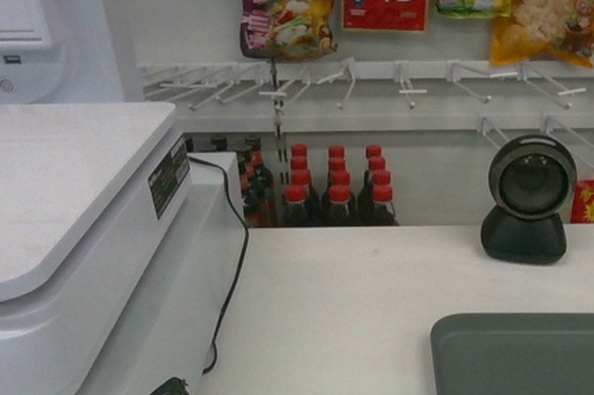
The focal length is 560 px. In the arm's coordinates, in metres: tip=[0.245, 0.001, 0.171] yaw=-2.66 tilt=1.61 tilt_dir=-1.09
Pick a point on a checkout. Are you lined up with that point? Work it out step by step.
Checkout: pixel (333, 337)
Where the gripper would land, going straight down: below the picture
Error right in the picture: about -0.040 m
Error up in the picture: about 0.336 m
Picture right, in the arm's axes = (cos(yaw), sin(yaw)) = (cos(-2.66), sin(-2.66)) = (-0.886, -0.463)
Picture up, in the arm's axes = (-sin(yaw), cos(yaw)) = (0.463, -0.886)
Move = error right * picture right + error up * picture up = -0.040 * (-0.886, -0.463) + 0.336 * (0.463, -0.886) = (0.191, -0.279) m
New position = tip + move = (0.245, 0.001) + (0.191, -0.279) = (0.436, -0.278) m
Length of the move = sqrt(0.191^2 + (-0.279)^2) = 0.338 m
Lined up (within 0.02 m)? 0.338 >= 0.02, so no
